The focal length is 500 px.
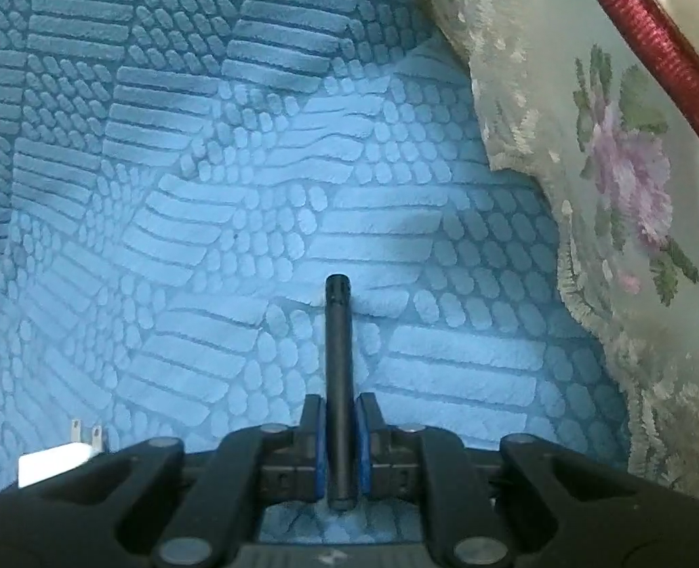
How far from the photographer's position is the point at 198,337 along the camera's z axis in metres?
0.220

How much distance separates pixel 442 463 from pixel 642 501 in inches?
1.38

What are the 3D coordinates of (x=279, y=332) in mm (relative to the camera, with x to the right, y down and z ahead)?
(-29, 20, 207)

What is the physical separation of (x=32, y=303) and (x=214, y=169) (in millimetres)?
150

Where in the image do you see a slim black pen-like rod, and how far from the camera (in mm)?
(339, 382), 136 mm

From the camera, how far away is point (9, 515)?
5.3cm

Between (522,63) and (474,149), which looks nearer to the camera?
(522,63)

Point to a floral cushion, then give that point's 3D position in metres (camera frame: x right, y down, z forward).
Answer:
(632,192), at (0.075, -0.024, 0.114)

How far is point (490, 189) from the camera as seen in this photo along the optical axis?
0.207m

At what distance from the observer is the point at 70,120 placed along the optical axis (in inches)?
10.45

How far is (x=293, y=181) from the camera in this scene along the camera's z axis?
248mm

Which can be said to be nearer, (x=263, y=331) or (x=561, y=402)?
(x=561, y=402)

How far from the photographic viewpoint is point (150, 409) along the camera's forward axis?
0.209 meters

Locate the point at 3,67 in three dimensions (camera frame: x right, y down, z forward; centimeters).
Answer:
(-21.0, -13.2, 22.5)

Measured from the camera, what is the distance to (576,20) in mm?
115

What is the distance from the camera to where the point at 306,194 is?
240 mm

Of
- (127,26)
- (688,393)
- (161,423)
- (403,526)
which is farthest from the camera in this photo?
(127,26)

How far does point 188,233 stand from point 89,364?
0.090 m

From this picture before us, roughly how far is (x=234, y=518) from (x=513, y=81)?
0.176 metres
